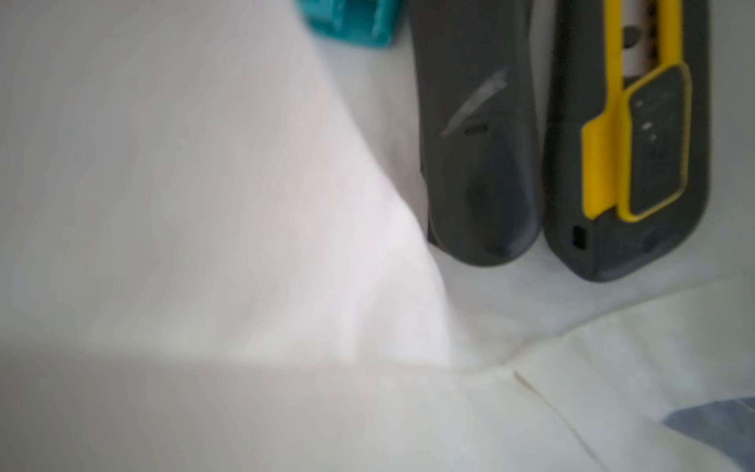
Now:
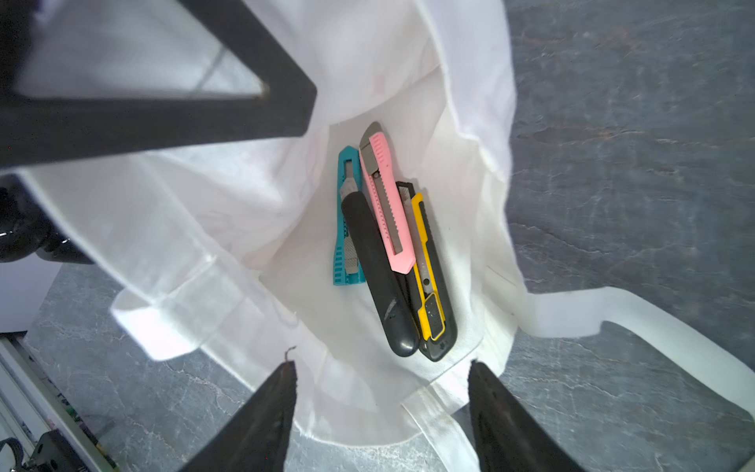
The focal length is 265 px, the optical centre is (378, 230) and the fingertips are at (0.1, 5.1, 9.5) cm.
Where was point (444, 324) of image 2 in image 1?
[687, 174]
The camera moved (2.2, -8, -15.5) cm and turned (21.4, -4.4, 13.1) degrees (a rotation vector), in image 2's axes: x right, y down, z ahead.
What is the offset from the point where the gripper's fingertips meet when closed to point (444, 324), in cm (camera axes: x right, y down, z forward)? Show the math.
In image 1: (687, 174)
Lens distortion: small
With the camera's turn undone = (687, 174) rotated by (-21.4, 4.4, -13.1) degrees = (708, 199)
Shift in x = 708 - 444 = 264 px
Pixels from centre = 708 - 378 = 330 px
Depth = (focal length * move right - pixels from centre * move ahead) / shift = (265 * 2.2 - 330 * (-15.5)) / 264 = (583 - (-5115)) / 264 = 5698 / 264 = 21.6 cm
Right of the camera ≈ 5.4 cm
Down from the camera ≈ 7.2 cm
Offset = (right, down, depth) - fingertips = (5.4, 7.2, 21.6) - (0.1, 5.1, 9.5) = (5.3, 2.1, 12.1) cm
Between the fingers? no
